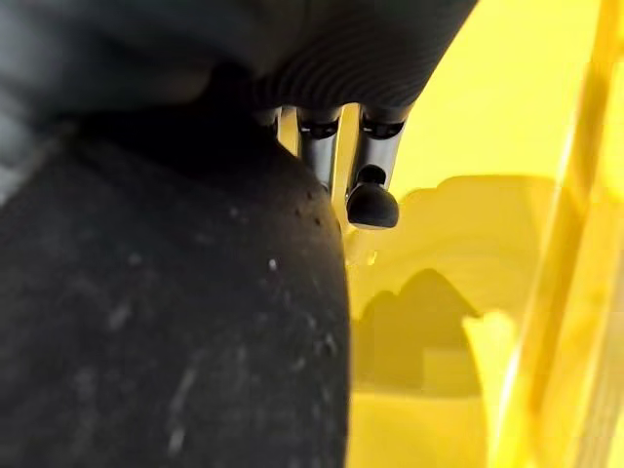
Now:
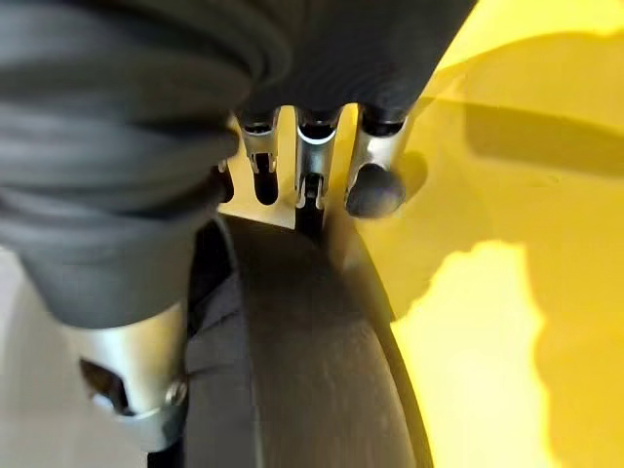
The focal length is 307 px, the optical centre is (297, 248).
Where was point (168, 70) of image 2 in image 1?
on the gripper
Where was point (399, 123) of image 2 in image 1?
on the gripper
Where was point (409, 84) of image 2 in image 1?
on the gripper
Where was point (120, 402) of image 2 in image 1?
on the gripper
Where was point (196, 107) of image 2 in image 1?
on the gripper
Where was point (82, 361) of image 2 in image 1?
on the gripper
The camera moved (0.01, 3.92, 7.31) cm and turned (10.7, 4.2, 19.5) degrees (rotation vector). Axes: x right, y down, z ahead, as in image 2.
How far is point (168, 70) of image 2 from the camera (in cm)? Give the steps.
In image 1: it moves with the camera, so can't triangulate
Depth ≈ 4.2 cm
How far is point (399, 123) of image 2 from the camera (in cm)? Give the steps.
In image 1: it moves with the camera, so can't triangulate
Depth ≈ 9.4 cm
